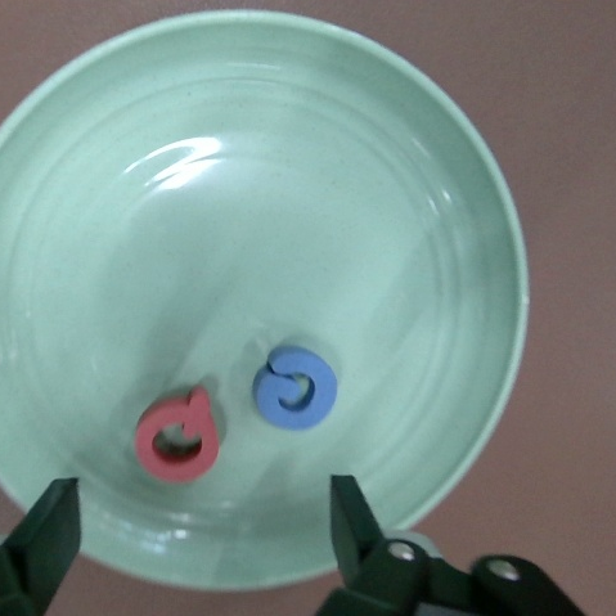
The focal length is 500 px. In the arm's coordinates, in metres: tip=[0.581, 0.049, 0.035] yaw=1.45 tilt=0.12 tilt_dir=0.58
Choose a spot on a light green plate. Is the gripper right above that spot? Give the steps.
Light green plate: at (229, 185)
Going straight down, the gripper lands at: (202, 453)
Gap right in the picture ≈ 0.012 m
Gap up in the picture ≈ 0.098 m
Picture right, in the arm's axes = (cos(yaw), sin(yaw)) = (cos(1.45), sin(1.45)) = (0.121, 0.993)
Picture up, in the arm's axes = (-sin(yaw), cos(yaw)) = (-0.993, 0.121)
Move = gap right × picture right + gap up × picture up = 0.012 × (0.121, 0.993) + 0.098 × (-0.993, 0.121) = (-0.096, 0.024) m
Target = tip + move = (0.581, 0.049) + (-0.096, 0.024) = (0.485, 0.073) m
Distance to move = √((-0.096)² + 0.024²) = 0.099 m
Lined up (within 0.02 m)? 0.099 ≥ 0.02, so no
